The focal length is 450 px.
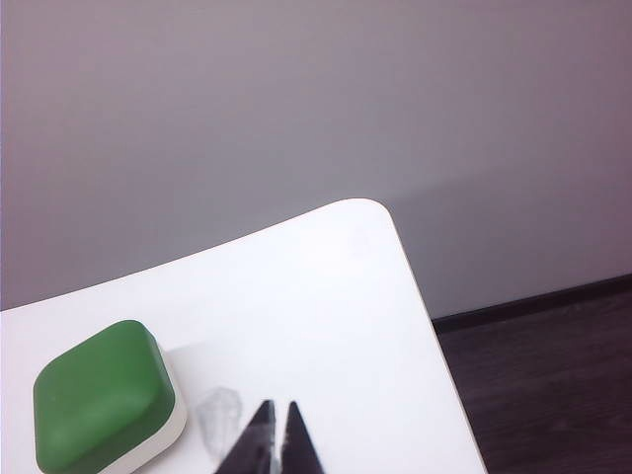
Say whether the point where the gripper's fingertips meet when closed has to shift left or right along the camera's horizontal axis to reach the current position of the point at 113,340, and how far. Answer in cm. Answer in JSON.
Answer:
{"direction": "left", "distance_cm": 14.7}

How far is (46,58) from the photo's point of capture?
63.7cm

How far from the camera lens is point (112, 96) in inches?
26.74

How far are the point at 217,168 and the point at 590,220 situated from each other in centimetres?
72.9

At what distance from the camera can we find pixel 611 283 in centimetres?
105.2

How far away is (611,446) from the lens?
876mm

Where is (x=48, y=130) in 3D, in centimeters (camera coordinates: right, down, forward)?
(-42.8, -16.5, 70.9)

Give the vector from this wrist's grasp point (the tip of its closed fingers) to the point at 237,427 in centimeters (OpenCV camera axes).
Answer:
(-5.0, 9.8, 22.2)

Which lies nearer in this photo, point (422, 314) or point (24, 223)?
point (422, 314)

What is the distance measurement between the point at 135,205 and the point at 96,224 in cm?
9.1

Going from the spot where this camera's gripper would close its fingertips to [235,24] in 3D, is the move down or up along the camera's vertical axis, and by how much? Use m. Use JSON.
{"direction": "up", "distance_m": 0.328}

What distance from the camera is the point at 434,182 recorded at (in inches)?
32.03

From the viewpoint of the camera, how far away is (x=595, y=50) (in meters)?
0.657

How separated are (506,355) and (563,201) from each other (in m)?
0.414

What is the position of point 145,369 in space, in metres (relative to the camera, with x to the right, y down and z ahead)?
(-0.122, 0.093, 0.312)

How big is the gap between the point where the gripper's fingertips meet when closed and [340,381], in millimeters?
238

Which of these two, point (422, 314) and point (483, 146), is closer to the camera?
point (422, 314)

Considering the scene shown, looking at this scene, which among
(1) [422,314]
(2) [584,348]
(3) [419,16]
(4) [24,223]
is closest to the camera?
(1) [422,314]

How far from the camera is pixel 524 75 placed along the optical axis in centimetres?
68.1

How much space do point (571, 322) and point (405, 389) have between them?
0.965 metres

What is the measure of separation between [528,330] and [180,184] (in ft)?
2.893

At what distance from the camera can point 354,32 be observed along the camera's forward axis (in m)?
0.634

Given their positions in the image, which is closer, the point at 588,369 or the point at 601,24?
the point at 601,24

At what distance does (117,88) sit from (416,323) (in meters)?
0.576

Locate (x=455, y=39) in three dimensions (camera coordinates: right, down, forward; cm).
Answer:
(19.1, -28.0, 64.3)

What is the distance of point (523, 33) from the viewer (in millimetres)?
639

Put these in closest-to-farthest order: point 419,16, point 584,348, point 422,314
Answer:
point 422,314 < point 419,16 < point 584,348
